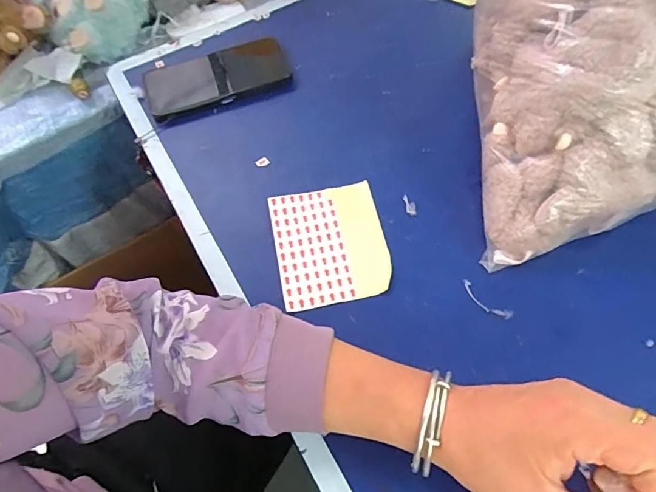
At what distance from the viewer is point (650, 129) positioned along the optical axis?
0.327 metres

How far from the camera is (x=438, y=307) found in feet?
1.241

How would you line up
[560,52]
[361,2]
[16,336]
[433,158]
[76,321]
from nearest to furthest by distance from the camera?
[16,336], [76,321], [560,52], [433,158], [361,2]

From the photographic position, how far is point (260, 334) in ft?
1.013

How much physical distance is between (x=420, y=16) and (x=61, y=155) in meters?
0.481

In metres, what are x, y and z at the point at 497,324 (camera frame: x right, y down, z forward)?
(0.141, 0.065, 0.368)

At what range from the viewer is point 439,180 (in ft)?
1.456

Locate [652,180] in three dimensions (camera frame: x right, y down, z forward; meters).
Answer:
(0.255, -0.051, 0.348)

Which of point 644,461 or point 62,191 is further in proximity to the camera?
point 62,191

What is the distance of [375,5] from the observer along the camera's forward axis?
56.5 cm

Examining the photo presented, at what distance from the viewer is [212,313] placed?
31.7 cm

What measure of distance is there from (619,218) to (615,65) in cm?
12.5

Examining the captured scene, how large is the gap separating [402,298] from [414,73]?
11.16 inches

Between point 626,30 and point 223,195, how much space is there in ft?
1.185

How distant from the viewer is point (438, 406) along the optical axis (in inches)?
10.70

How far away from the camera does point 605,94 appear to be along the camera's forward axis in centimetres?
32.6

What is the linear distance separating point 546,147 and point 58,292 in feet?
1.245

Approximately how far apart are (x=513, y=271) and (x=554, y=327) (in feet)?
0.182

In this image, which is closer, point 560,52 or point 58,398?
point 58,398

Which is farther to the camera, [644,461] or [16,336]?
[16,336]

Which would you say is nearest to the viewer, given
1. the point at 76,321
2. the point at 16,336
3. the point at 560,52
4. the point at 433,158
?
the point at 16,336

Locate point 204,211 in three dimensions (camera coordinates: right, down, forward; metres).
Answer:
(-0.125, -0.035, 0.446)

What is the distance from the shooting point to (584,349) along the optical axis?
13.96 inches
